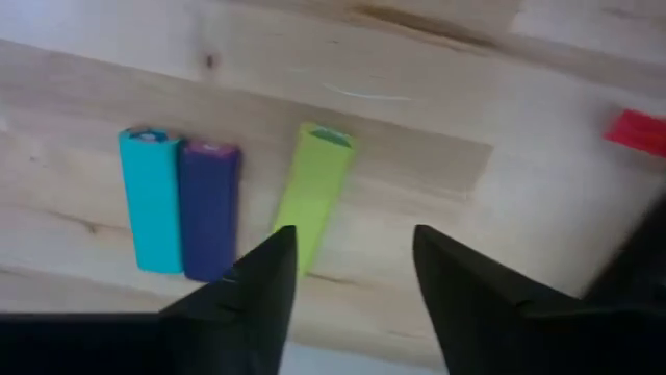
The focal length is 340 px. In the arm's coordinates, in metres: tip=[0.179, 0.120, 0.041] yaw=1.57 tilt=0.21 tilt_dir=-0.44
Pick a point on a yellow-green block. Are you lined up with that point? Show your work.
Yellow-green block: at (327, 147)
Going straight down, the gripper lands at: (365, 163)
Error right in the image ≈ -0.016 m
Error up in the image ≈ 0.013 m
Image right, in the arm's axes = (cos(yaw), sin(yaw)) = (cos(1.57), sin(1.57)) = (0.001, 1.000)
Image up, in the arm's axes = (-sin(yaw), cos(yaw)) = (-1.000, 0.001)
Move = error right * image right + error up * image up = -0.016 * (0.001, 1.000) + 0.013 * (-1.000, 0.001) = (-0.013, -0.016) m
New position = tip + move = (0.179, 0.120) + (-0.013, -0.016) = (0.166, 0.104) m
Distance to move = sqrt((-0.013)^2 + (-0.016)^2) = 0.021 m
Lined up (within 0.02 m)? 0.021 >= 0.02, so no
